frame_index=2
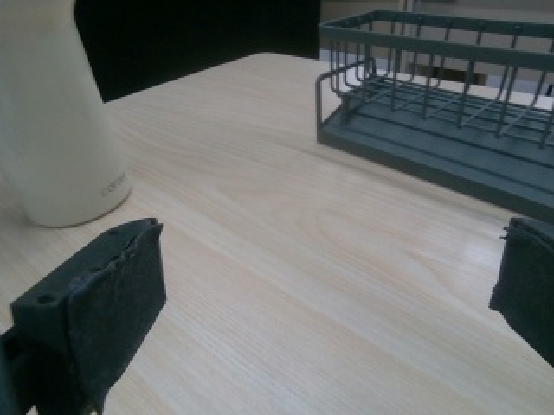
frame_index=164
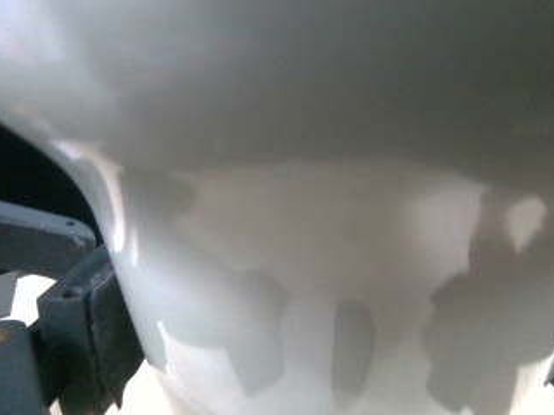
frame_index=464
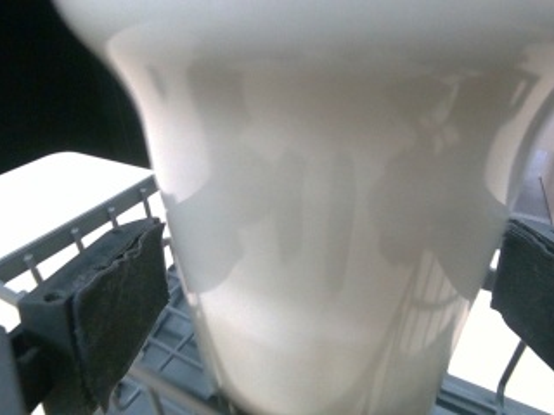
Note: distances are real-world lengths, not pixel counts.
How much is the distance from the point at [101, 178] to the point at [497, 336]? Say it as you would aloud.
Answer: forty centimetres
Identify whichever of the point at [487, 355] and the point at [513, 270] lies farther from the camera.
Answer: the point at [487, 355]
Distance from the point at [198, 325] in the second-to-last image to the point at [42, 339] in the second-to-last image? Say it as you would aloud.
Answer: three centimetres
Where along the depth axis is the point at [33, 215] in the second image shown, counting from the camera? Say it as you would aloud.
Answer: fourteen centimetres
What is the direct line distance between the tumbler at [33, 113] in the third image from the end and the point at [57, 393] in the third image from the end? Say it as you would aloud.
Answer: twenty-three centimetres
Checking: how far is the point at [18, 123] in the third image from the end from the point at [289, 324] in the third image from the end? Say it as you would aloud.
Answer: twenty-one centimetres
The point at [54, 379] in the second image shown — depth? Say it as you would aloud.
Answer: six centimetres
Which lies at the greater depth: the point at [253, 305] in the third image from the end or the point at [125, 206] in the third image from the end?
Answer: the point at [125, 206] in the third image from the end
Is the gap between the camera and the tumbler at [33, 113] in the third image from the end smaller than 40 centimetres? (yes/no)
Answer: yes
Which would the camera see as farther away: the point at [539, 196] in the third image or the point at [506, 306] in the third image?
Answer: the point at [539, 196] in the third image
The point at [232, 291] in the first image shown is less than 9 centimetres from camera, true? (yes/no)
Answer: no
